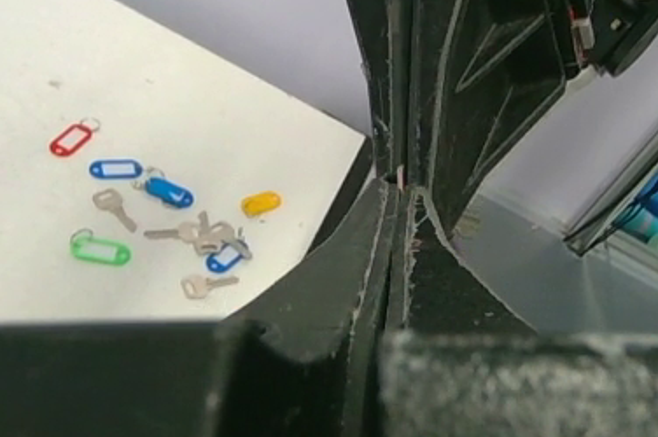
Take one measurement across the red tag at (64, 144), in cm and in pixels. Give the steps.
True size ≈ 4.4 cm
Edge pixels: (53, 155), (86, 126)
Apparent size = √((86 − 53)² + (155 − 126)²) = 44 px
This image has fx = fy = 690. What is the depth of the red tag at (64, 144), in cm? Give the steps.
Depth = focal length × true size ÷ apparent size = 690 × 4.4 ÷ 44 = 69.0 cm
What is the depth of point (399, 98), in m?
0.171
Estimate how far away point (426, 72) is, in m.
0.170
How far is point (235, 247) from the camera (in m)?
0.669
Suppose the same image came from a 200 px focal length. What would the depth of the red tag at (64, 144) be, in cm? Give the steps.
Depth = focal length × true size ÷ apparent size = 200 × 4.4 ÷ 44 = 20.0 cm
